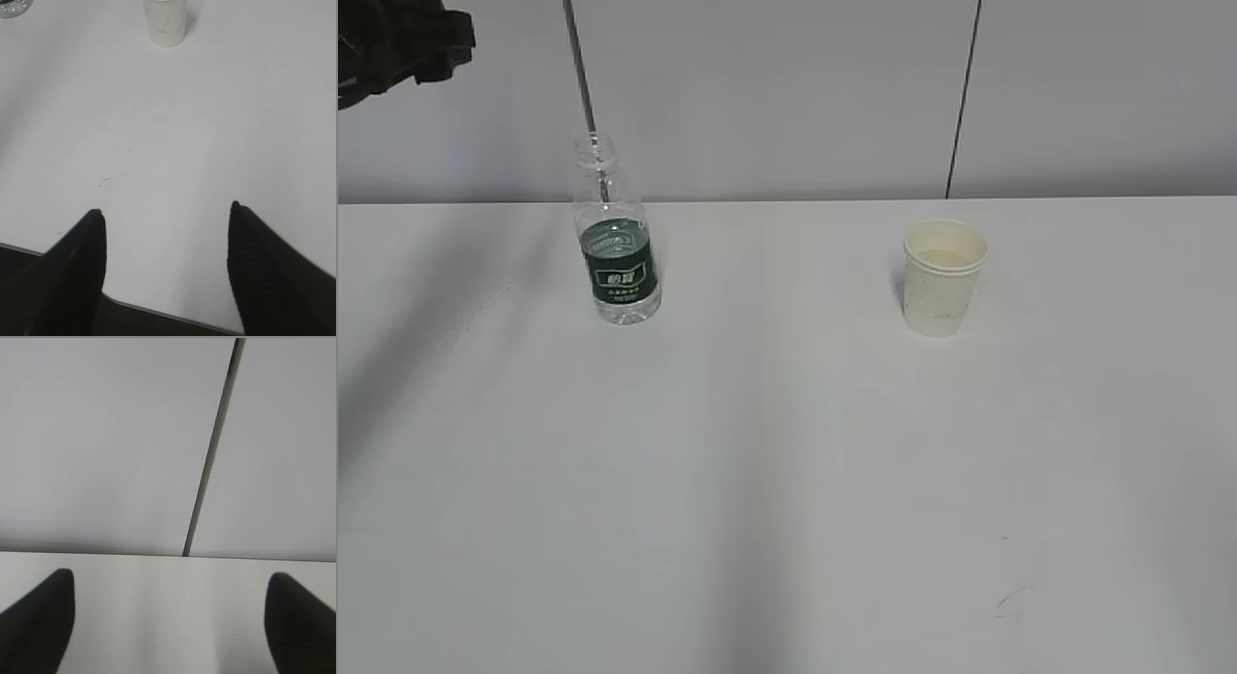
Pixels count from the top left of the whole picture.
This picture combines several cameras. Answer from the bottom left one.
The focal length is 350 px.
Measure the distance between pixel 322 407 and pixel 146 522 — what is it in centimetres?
21.7

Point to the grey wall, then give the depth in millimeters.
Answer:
[83,443], 318 millimeters

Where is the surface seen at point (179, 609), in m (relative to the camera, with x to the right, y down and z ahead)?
(0.013, 0.117, 0.396)

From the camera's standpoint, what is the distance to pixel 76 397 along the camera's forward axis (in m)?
0.282

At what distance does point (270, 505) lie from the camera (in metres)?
0.393

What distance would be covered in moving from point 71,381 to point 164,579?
25.0 centimetres

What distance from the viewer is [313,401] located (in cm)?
29.2

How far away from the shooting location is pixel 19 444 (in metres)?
0.318

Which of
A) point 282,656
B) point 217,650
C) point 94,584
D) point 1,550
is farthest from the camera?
point 1,550

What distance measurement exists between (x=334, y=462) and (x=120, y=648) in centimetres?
28.6

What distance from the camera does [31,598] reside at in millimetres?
94

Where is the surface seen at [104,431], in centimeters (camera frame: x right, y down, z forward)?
(-5.7, -6.7, 30.8)

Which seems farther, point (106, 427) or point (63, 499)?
point (63, 499)

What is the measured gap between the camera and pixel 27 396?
0.282m

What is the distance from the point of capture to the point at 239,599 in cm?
41.5

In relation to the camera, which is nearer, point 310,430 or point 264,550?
point 310,430

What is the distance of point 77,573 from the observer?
1.353 ft

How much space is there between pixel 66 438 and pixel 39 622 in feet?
0.818
